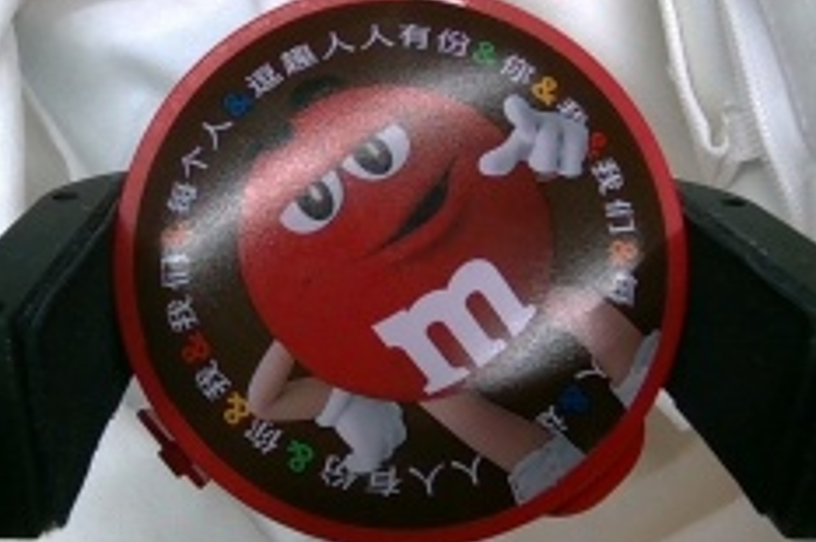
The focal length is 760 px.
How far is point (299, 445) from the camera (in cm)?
7.4
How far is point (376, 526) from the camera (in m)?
0.074
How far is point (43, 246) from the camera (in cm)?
7.8
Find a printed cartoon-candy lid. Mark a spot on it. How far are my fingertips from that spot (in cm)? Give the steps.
Where the fingertips would meet: at (407, 241), depth ≈ 11.2 cm
Printed cartoon-candy lid: at (404, 236), depth ≈ 7.5 cm
Forward = object depth - fingertip depth = 7.5 - 11.2 = -3.7 cm
Right of the fingertips ≈ -0.4 cm
Down from the fingertips ≈ -0.1 cm
Total distance = √(forward² + right² + down²) = √((-3.7)² + (-0.4)² + (-0.1)²) = 3.7 cm
